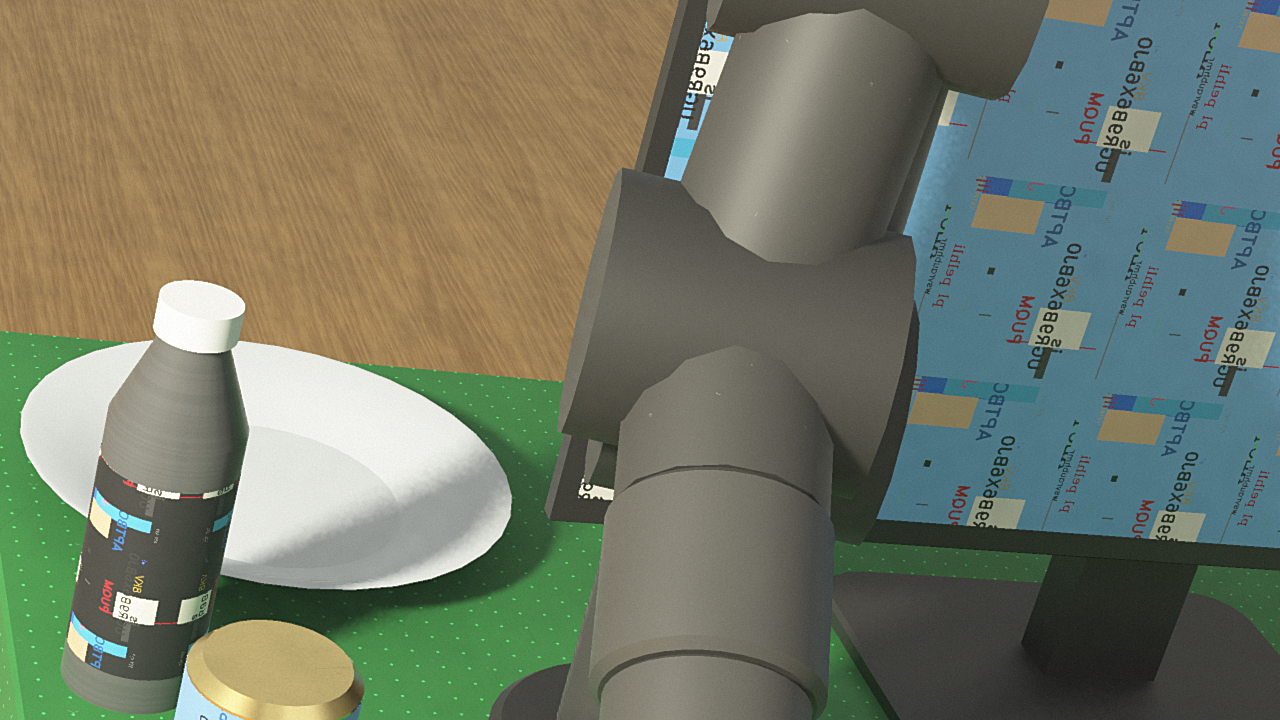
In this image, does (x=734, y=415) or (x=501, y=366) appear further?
(x=501, y=366)

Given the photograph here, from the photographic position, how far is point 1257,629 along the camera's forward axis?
1247 mm

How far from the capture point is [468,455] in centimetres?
118.8

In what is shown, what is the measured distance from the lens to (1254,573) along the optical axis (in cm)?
132.2

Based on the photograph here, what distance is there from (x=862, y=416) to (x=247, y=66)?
2899 mm

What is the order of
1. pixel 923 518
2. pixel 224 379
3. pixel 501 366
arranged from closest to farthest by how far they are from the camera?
pixel 224 379 → pixel 923 518 → pixel 501 366

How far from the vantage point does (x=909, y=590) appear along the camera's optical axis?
1.197m

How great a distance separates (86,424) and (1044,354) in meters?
0.404

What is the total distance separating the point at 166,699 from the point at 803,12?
0.361m

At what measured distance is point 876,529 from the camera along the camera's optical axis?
108.2cm

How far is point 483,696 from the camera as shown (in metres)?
1.053

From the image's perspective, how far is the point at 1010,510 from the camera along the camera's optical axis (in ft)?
3.597

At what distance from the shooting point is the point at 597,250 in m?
0.878

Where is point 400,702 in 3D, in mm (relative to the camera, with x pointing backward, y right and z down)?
(-1035, -92, 132)

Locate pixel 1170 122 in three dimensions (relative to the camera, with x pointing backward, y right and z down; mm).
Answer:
(-1028, 203, -91)

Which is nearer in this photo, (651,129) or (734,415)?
(734,415)

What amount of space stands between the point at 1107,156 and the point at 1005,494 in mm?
150
